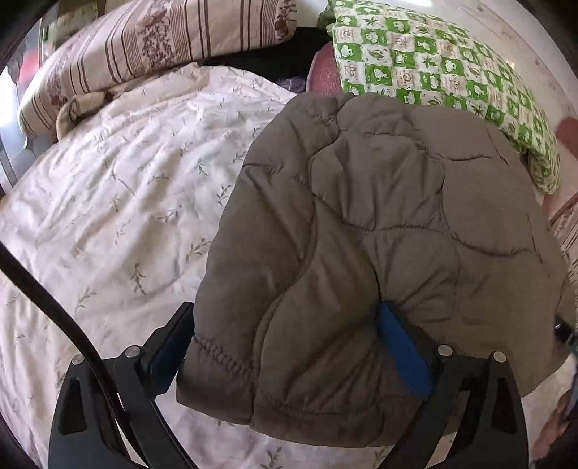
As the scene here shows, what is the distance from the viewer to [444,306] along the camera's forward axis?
0.093 metres

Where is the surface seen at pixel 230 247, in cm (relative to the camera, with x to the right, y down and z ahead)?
(-2.6, 0.3, 10.0)

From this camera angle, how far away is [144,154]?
0.225 m

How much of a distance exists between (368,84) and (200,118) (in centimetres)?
26.6

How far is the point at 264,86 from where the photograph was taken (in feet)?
1.067

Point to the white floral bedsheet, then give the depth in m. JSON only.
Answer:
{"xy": [126, 198], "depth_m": 0.178}

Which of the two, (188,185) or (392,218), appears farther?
(188,185)

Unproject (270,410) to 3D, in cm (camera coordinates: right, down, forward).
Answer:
(-0.7, 7.2, 7.4)

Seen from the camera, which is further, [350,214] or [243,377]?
[350,214]

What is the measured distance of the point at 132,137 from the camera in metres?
0.243

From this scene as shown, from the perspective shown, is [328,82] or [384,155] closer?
[384,155]

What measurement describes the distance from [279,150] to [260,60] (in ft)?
1.264

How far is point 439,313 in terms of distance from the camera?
9.2 centimetres

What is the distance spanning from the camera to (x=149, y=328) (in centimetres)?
11.8

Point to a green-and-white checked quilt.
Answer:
(433,72)

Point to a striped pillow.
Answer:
(152, 39)

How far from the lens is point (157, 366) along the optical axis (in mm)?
61

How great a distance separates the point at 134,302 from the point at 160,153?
0.621ft

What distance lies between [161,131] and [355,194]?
29.0cm

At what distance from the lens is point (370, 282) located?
104 millimetres

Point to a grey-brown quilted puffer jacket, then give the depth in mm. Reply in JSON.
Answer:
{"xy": [379, 215], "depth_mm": 118}
